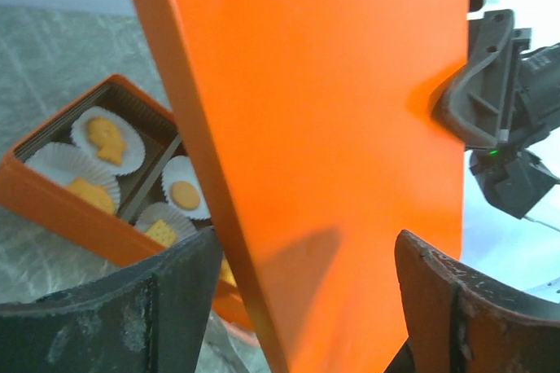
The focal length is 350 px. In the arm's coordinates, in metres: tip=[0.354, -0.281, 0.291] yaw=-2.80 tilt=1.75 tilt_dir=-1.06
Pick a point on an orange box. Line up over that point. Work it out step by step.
Orange box: at (21, 190)
Going straight down, the gripper lands at: (307, 233)
Offset right in the picture ~ -0.130 m
Offset up in the picture ~ 0.132 m
Picture right, in the arm's axes = (cos(yaw), sin(yaw)) = (cos(-2.80), sin(-2.80)) = (-0.942, -0.335)
Picture up, in the arm's axes = (-sin(yaw), cos(yaw)) = (0.335, -0.942)
Move = offset right * picture right + offset up * picture up = -0.130 * (-0.942, -0.335) + 0.132 * (0.335, -0.942) = (0.167, -0.081) m
Goal = tip + move = (0.354, -0.281) + (0.167, -0.081) = (0.521, -0.362) m
Distance to move = sqrt(0.167**2 + (-0.081)**2) = 0.186 m
Already lined up (within 0.02 m)? 0.186 >= 0.02, so no
